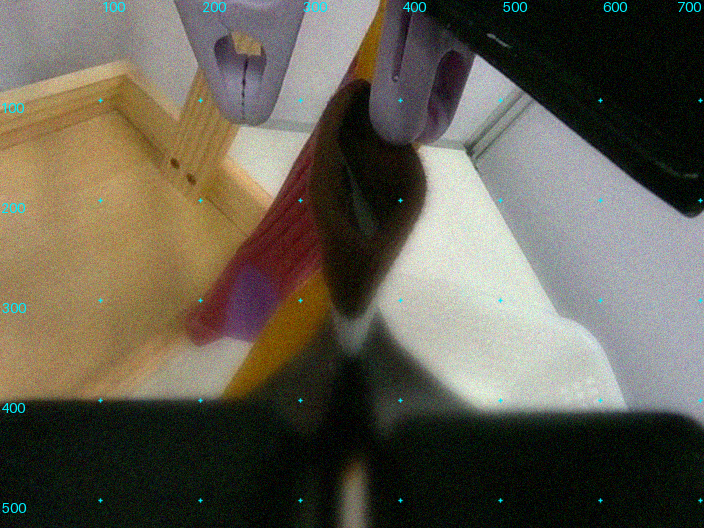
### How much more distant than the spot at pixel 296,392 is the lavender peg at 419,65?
roughly 2.1 centimetres

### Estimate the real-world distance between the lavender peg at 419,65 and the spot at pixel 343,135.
roughly 2.3 centimetres

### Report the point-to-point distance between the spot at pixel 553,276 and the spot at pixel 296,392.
roughly 75.0 centimetres

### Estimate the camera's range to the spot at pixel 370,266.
roughly 9.4 centimetres

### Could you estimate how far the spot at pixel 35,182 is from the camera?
roughly 42.5 centimetres

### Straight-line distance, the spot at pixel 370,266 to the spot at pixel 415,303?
roughly 35.3 centimetres

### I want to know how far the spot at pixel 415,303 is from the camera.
roughly 44.2 centimetres

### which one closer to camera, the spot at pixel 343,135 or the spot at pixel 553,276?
the spot at pixel 343,135

